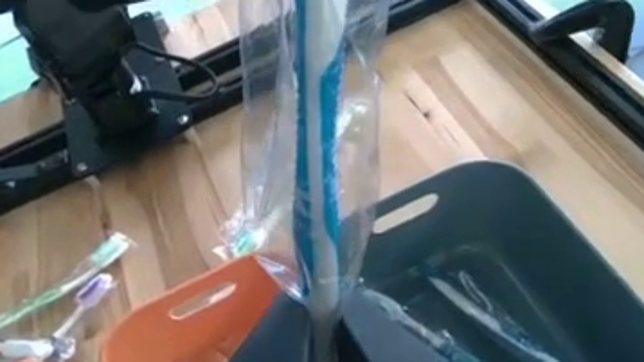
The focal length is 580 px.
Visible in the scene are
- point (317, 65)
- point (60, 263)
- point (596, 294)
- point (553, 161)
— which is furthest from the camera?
point (60, 263)

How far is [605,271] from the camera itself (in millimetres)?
324

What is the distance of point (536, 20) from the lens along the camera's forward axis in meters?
0.537

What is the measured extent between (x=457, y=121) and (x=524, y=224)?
14.7cm

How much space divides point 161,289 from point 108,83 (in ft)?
0.632

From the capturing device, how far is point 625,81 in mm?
473

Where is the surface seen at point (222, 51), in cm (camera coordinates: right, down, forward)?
(-10.6, -13.5, 61.4)

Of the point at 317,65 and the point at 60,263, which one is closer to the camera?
the point at 317,65

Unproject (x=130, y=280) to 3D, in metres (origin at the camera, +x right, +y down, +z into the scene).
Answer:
(-0.161, 0.083, 0.474)

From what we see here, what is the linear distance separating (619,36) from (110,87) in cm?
44.2

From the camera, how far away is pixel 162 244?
1.613 ft

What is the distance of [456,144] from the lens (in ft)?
1.618

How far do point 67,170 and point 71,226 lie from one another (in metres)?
0.061

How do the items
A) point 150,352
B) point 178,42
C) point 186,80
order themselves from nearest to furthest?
point 150,352 → point 186,80 → point 178,42

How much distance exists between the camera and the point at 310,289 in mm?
92

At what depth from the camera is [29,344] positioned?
0.438 meters

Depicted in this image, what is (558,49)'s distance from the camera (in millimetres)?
518

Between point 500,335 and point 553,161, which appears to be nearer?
point 500,335

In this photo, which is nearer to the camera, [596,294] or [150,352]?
[596,294]

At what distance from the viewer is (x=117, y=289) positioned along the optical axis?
47.1 cm

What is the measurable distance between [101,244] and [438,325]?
0.299 meters

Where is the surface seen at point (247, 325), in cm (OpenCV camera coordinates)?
(-5.3, 10.2, 40.6)

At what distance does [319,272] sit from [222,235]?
1.273ft
